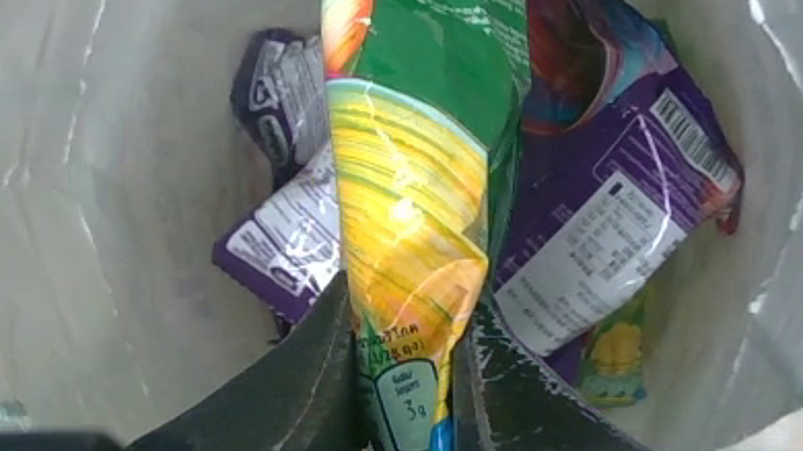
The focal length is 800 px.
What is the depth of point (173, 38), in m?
0.253
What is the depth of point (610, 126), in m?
0.262
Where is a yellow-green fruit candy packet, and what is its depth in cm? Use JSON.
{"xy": [427, 29], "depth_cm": 12.2}
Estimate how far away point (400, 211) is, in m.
0.113
